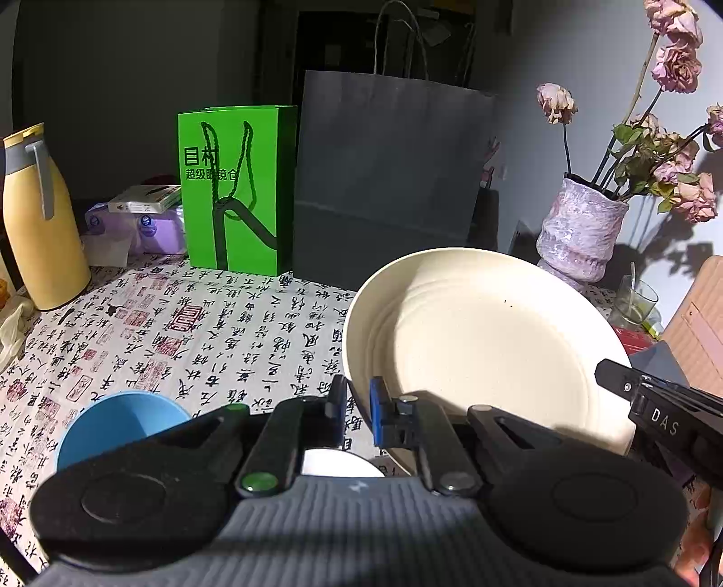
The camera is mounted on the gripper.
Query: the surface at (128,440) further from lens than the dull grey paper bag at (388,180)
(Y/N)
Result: N.
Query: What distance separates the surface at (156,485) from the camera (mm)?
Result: The camera sees the surface at (156,485) at a depth of 49 millimetres.
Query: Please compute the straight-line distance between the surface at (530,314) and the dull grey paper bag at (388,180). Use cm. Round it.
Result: A string stretched from the surface at (530,314) to the dull grey paper bag at (388,180) would measure 28 centimetres.
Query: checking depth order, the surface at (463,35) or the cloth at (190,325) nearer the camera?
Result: Between the surface at (463,35) and the cloth at (190,325), the one closer to the camera is the cloth at (190,325).
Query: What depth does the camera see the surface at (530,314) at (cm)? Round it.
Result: The surface at (530,314) is at a depth of 24 centimetres.
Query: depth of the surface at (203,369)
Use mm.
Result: The surface at (203,369) is at a depth of 381 millimetres.
